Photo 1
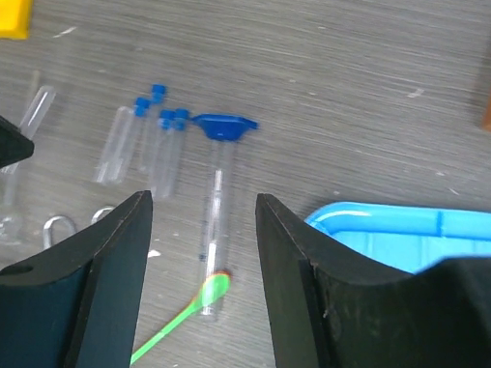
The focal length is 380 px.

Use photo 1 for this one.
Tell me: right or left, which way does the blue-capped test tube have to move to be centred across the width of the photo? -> right
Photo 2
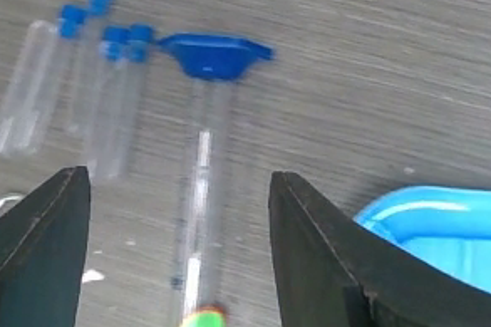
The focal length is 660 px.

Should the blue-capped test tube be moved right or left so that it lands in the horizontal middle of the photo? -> right
